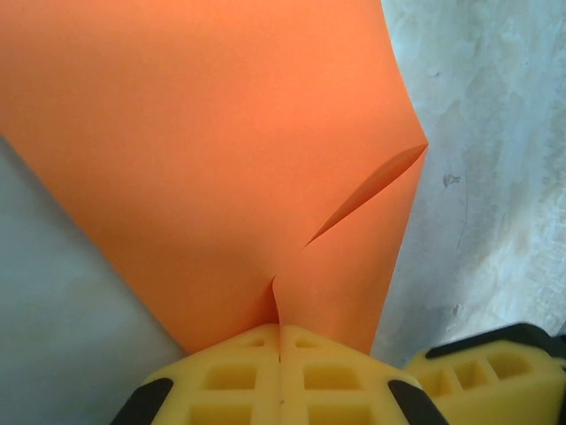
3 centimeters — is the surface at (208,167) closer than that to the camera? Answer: Nope.
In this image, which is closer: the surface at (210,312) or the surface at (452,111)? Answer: The surface at (210,312).
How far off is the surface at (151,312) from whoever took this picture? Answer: Approx. 7.1 centimeters.
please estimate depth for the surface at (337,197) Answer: Approx. 9.8 centimeters.
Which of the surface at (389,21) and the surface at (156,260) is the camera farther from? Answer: The surface at (389,21).
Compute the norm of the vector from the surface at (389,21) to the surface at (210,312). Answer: Approx. 9.5 centimeters.
